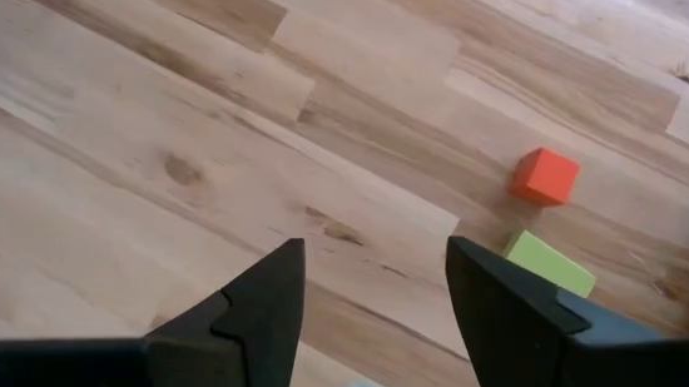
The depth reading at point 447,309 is 295 mm.
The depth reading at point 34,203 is 306 mm.
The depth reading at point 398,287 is 297 mm.
